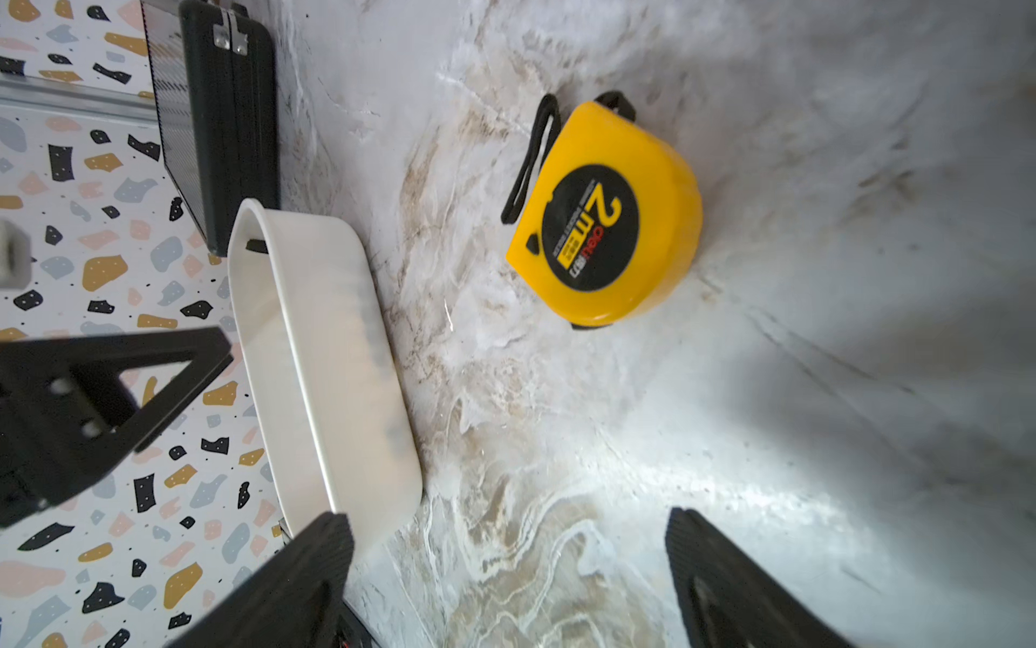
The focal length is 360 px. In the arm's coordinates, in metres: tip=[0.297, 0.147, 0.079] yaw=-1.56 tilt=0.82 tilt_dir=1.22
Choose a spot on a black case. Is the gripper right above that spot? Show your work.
Black case: pixel (210, 50)
Spot straight below the gripper: (632, 438)
Gap right in the picture ~ -0.355 m
Gap up in the picture ~ 0.212 m
Picture right, in the arm's axes = (cos(yaw), sin(yaw)) = (cos(-1.56), sin(-1.56)) = (0.011, -1.000)
Picture up, in the arm's axes = (-sin(yaw), cos(yaw)) = (1.000, 0.011)
Move = gap right * picture right + gap up * picture up = -0.355 * (0.011, -1.000) + 0.212 * (1.000, 0.011) = (0.208, 0.357) m
Goal = tip + move = (0.297, 0.147) + (0.208, 0.357) = (0.505, 0.504) m
Distance to move = sqrt(0.208**2 + 0.357**2) = 0.413 m
Lined up (within 0.02 m)? 0.413 >= 0.02, so no
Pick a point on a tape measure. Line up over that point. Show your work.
Tape measure: pixel (602, 248)
Spot straight below the gripper: (632, 438)
Gap right in the picture ~ 0.000 m
Gap up in the picture ~ 0.068 m
Picture right, in the arm's axes = (cos(yaw), sin(yaw)) = (cos(-1.56), sin(-1.56)) = (0.011, -1.000)
Picture up, in the arm's axes = (-sin(yaw), cos(yaw)) = (1.000, 0.011)
Move = gap right * picture right + gap up * picture up = 0.000 * (0.011, -1.000) + 0.068 * (1.000, 0.011) = (0.068, 0.001) m
Goal = tip + move = (0.297, 0.147) + (0.068, 0.001) = (0.365, 0.148) m
Distance to move = sqrt(0.068**2 + 0.001**2) = 0.068 m
Lined up before the move (within 0.02 m)? 0.068 >= 0.02, so no
